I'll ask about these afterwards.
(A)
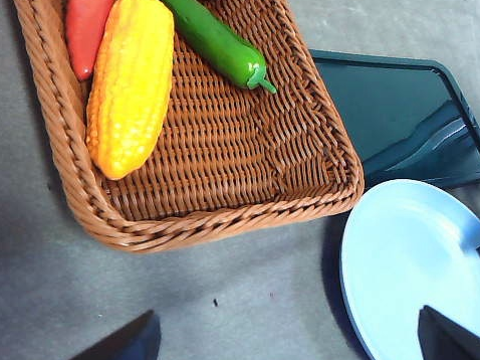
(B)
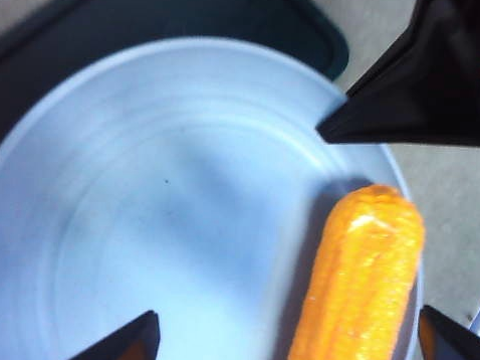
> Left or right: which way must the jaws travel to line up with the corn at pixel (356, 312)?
Right
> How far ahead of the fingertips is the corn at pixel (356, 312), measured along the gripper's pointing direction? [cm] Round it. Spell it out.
Eight centimetres
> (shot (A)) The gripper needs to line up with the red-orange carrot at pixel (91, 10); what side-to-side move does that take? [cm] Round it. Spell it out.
Left thirteen centimetres
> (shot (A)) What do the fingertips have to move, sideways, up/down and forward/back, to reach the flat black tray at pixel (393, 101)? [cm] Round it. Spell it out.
Right eleven centimetres, then up one centimetre, then forward forty-one centimetres
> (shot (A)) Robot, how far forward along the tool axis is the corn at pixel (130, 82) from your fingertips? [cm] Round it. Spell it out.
Eighteen centimetres
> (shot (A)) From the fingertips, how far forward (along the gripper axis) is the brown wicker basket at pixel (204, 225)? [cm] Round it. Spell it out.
Thirteen centimetres
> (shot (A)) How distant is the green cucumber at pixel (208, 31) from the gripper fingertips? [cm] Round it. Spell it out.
Twenty-nine centimetres
